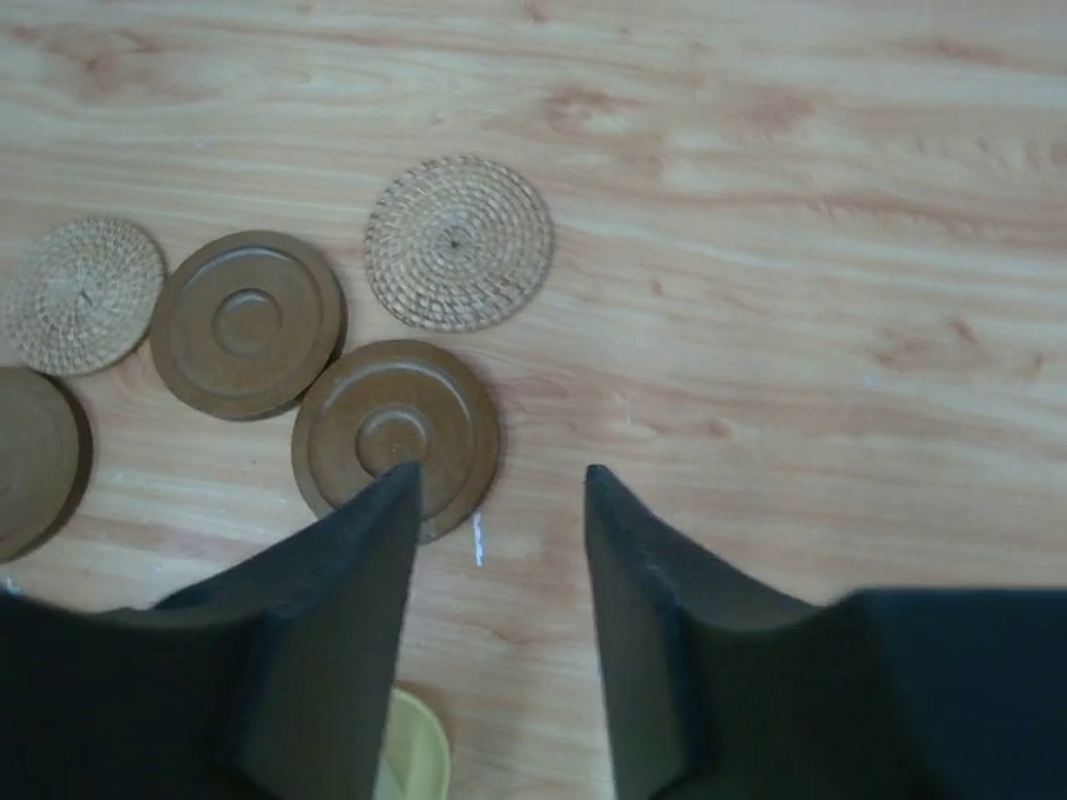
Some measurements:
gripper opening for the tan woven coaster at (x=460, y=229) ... 0.11 m
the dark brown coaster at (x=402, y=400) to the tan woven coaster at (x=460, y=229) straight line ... 0.10 m
